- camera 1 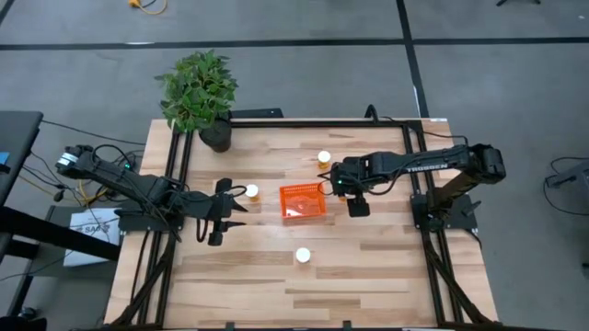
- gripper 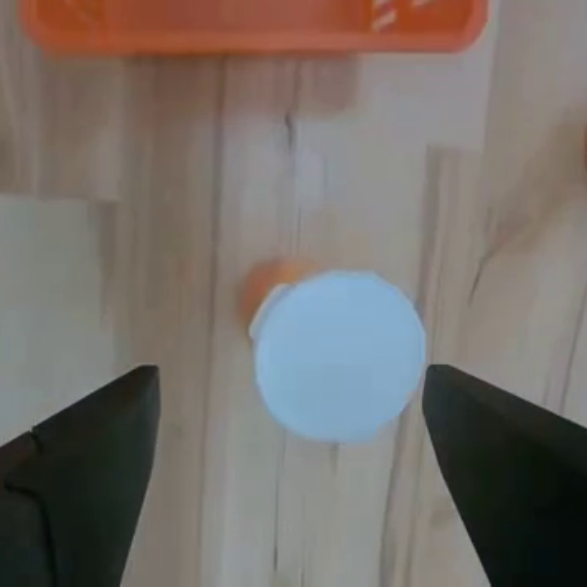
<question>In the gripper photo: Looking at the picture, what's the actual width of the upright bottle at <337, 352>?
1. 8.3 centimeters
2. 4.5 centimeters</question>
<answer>2</answer>
